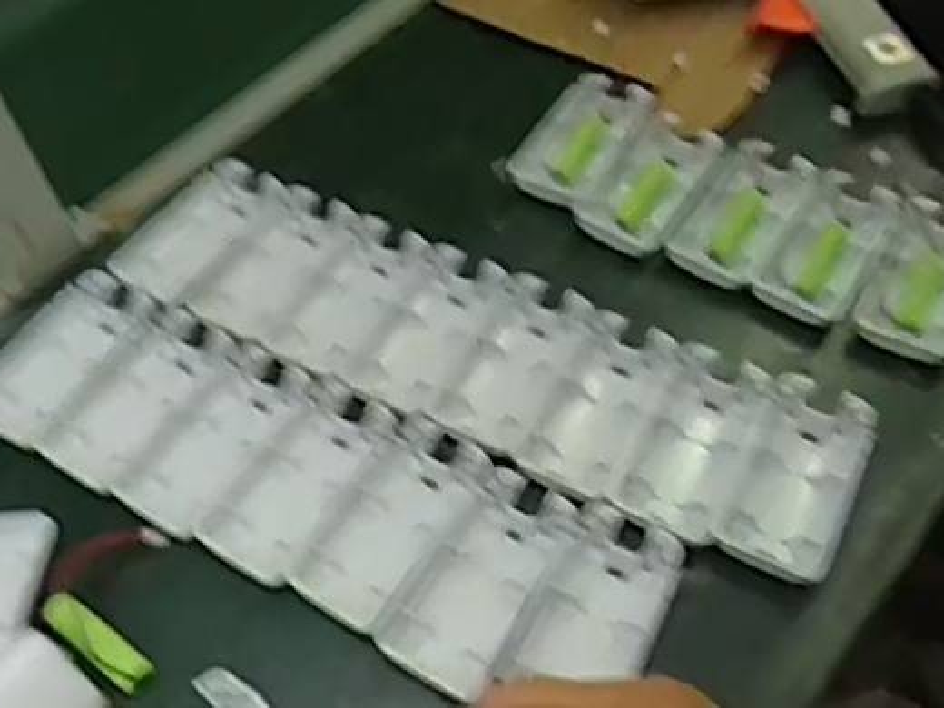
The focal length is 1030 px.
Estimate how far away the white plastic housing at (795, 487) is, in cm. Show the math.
Edge pixels: (854, 394), (760, 570)
True size ~ 8.7 cm
Size in pixels = sqrt((854 - 760)**2 + (570 - 394)**2) = 200 px
Depth = focal length * true size / size in pixels = 1030 * 8.7 / 200 = 44.8 cm
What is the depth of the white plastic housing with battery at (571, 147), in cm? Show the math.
Edge pixels: (635, 83), (542, 200)
True size ~ 8.1 cm
Size in pixels = sqrt((635 - 542)**2 + (200 - 83)**2) = 149 px
Depth = focal length * true size / size in pixels = 1030 * 8.1 / 149 = 56.0 cm
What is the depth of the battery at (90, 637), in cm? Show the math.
Edge pixels: (46, 597), (141, 681)
True size ~ 5.1 cm
Size in pixels = sqrt((141 - 46)**2 + (681 - 597)**2) = 127 px
Depth = focal length * true size / size in pixels = 1030 * 5.1 / 127 = 41.4 cm
